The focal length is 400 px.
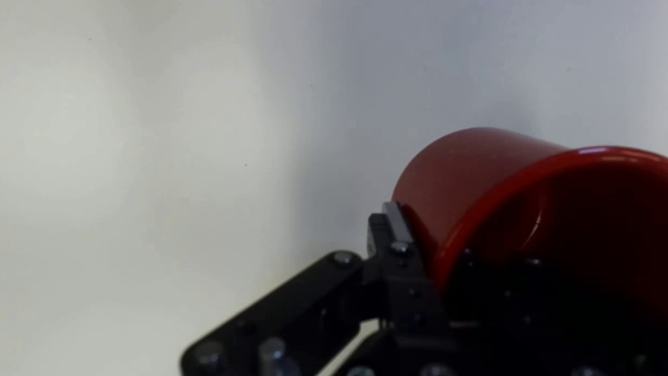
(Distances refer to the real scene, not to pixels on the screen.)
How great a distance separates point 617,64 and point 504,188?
0.207 meters

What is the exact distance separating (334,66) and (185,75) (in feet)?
0.304

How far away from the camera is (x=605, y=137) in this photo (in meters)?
0.271

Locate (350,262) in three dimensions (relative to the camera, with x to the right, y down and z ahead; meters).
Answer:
(0.005, 0.022, 0.121)

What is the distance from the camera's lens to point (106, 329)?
0.288 metres

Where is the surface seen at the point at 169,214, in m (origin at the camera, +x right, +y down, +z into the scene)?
(-0.110, 0.018, 0.268)

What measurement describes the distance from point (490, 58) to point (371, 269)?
0.621ft

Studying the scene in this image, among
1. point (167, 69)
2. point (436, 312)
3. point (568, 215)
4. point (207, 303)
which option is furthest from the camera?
point (207, 303)

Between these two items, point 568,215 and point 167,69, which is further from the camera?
point 167,69

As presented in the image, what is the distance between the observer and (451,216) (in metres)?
0.125

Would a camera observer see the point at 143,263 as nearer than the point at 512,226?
No

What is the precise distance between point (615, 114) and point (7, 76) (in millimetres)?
386

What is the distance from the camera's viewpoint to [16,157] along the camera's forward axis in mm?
252

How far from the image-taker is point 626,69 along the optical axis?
260 millimetres

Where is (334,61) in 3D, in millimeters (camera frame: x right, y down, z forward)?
(0, -79, 249)

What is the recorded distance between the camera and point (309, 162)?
0.867 ft

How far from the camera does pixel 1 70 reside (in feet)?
0.781

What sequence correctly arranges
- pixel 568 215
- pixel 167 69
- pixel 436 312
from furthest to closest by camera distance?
pixel 167 69, pixel 568 215, pixel 436 312

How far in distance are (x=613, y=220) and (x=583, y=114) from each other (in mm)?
127

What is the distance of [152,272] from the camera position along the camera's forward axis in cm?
27.8

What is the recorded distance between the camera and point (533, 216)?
0.683 feet

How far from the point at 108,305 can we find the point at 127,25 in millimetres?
191

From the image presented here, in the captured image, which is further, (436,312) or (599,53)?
(599,53)
